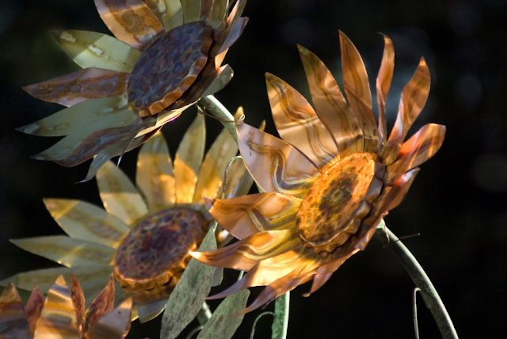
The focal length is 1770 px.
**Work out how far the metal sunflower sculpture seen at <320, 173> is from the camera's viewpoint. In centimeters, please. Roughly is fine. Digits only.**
166

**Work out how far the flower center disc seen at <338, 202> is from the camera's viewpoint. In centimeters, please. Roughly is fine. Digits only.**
159

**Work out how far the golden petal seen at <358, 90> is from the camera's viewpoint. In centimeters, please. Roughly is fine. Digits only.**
159

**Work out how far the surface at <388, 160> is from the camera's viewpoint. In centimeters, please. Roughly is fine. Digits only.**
156

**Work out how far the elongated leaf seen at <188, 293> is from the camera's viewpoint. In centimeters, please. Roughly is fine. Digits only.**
163

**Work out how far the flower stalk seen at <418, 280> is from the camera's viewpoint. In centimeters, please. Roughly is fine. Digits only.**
158

